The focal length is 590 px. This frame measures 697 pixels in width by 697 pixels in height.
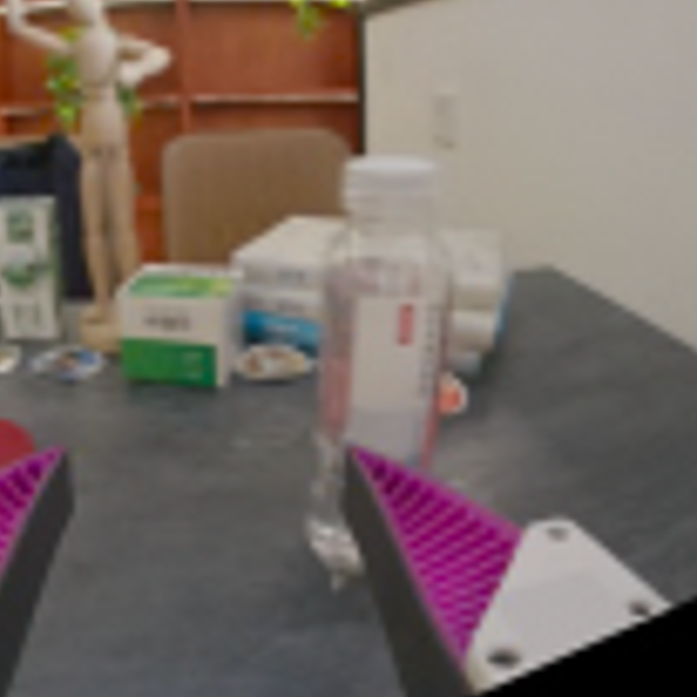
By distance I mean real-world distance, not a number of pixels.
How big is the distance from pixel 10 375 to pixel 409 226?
388mm

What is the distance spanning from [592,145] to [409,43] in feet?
1.885

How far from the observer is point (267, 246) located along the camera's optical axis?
52.6cm

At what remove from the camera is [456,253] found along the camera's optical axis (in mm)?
522

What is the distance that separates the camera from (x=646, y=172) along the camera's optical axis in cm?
53.1

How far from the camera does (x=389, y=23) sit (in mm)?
1104

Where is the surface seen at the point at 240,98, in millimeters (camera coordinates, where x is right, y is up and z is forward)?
(-399, 966, 2120)

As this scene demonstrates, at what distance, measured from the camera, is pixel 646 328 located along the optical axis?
0.546 m

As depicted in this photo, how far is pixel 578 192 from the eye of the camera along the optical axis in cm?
64.9

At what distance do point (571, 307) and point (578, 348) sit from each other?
97mm

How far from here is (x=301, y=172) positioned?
1.121 meters

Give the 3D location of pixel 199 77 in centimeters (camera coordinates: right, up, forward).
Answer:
(-55.6, 105.0, 207.7)

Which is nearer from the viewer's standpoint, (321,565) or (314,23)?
(321,565)

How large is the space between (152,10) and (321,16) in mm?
692

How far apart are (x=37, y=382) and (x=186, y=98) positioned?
193.2cm

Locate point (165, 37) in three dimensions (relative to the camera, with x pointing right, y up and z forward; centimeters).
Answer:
(-67.2, 119.3, 196.9)

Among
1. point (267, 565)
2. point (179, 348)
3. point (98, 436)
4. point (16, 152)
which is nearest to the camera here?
point (267, 565)

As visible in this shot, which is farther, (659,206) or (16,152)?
(16,152)

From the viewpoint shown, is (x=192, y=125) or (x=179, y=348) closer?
(x=179, y=348)

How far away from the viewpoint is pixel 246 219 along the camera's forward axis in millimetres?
1087

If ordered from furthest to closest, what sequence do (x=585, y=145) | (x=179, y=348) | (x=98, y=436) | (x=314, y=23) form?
1. (x=314, y=23)
2. (x=585, y=145)
3. (x=179, y=348)
4. (x=98, y=436)

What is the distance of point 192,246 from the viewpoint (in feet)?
3.442

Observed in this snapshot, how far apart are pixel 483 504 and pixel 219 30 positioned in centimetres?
221.6
